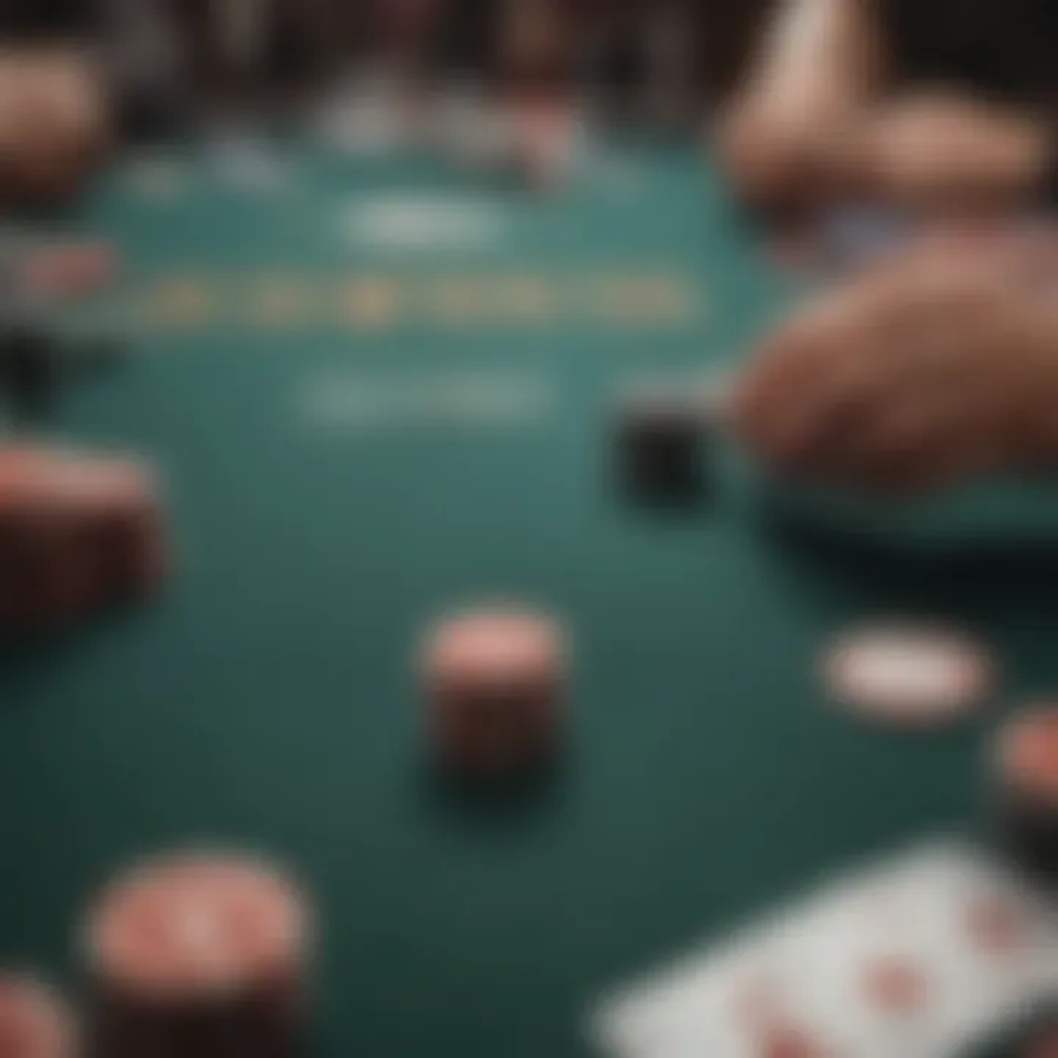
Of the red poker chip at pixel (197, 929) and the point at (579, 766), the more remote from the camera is the point at (579, 766).
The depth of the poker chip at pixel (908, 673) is 66.8 centimeters.
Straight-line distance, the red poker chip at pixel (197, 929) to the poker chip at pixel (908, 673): 19.7 centimeters.
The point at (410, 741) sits 64.2 centimeters from the camera.
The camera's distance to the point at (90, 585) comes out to 71.1 centimeters.
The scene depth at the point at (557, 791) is 61.9 centimeters.
